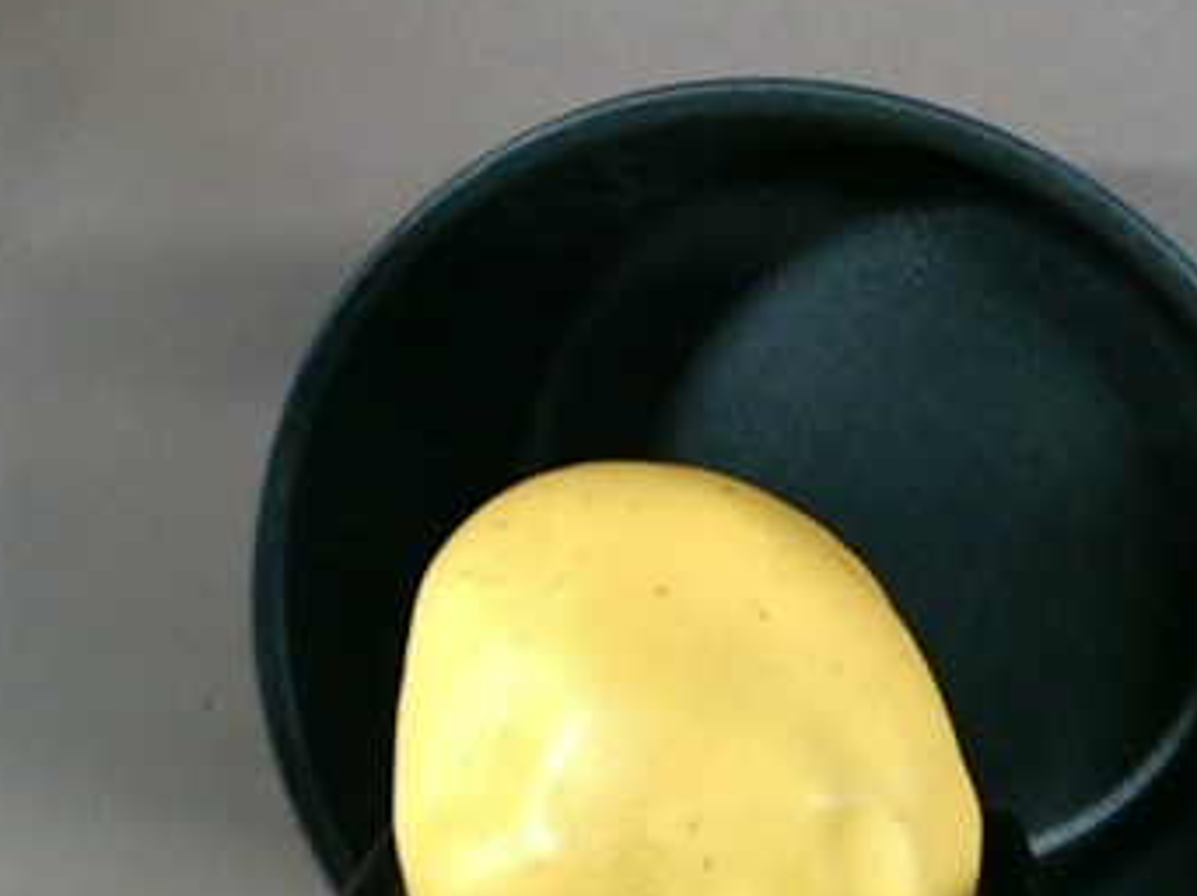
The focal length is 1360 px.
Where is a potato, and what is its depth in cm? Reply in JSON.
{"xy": [691, 820], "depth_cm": 12.5}
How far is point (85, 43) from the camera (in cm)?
31.2
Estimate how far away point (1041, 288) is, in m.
0.262
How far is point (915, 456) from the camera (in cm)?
27.2
